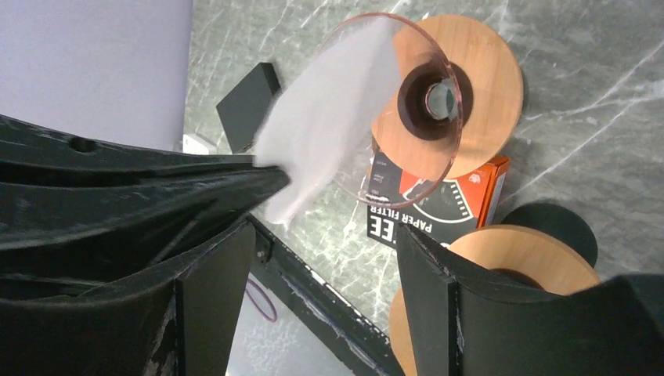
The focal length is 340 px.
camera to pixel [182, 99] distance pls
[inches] around 30.8 inches
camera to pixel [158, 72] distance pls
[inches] around 28.1 inches
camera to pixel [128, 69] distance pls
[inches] around 26.3 inches
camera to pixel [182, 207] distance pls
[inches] around 5.3 inches
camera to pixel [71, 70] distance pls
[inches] around 23.7 inches
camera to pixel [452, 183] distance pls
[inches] around 13.6 inches
